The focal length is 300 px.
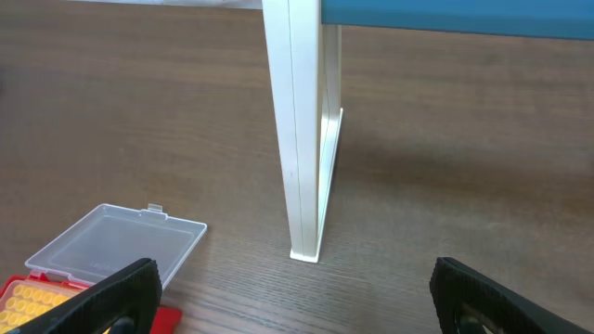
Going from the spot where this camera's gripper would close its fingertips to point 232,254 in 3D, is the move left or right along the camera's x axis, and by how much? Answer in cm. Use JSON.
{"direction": "left", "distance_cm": 6.1}

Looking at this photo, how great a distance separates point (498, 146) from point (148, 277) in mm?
346

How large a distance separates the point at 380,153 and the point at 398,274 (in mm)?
124

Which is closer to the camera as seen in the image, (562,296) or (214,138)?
(562,296)

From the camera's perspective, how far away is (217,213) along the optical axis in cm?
31.5

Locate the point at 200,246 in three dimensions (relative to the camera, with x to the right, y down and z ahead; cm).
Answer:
(-9.4, 7.6, 30.1)

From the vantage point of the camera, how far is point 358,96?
363mm

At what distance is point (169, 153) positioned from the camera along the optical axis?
35.4cm

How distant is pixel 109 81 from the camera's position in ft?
1.371

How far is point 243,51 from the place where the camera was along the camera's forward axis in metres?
0.416

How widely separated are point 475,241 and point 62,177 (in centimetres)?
44.9

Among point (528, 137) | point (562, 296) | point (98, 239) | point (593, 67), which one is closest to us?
point (562, 296)

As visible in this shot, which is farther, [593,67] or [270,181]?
[593,67]

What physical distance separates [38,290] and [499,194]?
0.408 meters

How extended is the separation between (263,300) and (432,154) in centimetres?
22.3

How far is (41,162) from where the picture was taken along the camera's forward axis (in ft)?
1.208

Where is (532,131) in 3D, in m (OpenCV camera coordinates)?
(0.251, -0.040, 0.319)

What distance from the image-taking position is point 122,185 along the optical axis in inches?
13.47

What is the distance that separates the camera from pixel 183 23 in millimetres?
456

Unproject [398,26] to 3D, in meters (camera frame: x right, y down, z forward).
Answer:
(0.038, -0.052, 0.111)

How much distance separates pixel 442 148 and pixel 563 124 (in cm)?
13.0

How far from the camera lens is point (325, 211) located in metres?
0.294

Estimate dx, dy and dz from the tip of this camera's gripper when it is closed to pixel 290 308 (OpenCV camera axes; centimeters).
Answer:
(-0.4, 9.2, 16.8)

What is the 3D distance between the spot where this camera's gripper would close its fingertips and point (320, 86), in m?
0.080

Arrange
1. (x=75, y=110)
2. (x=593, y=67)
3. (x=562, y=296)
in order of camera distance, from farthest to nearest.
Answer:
(x=75, y=110)
(x=593, y=67)
(x=562, y=296)

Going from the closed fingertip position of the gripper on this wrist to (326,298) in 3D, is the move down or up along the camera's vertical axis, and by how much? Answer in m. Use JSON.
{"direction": "down", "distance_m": 0.083}

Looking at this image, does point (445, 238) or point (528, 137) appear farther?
point (528, 137)
